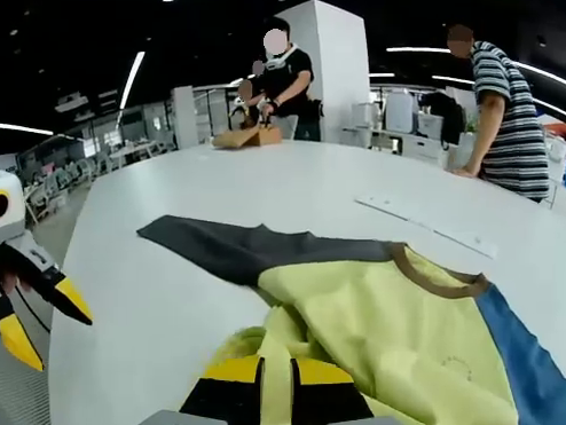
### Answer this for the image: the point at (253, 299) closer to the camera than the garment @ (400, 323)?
no

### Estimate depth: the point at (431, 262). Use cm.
approximately 26.5 cm

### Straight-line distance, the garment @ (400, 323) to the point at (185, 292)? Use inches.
approximately 9.3 in

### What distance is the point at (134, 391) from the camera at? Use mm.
approximately 135 mm

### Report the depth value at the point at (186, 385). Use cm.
approximately 14.8 cm

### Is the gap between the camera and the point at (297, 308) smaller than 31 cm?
yes

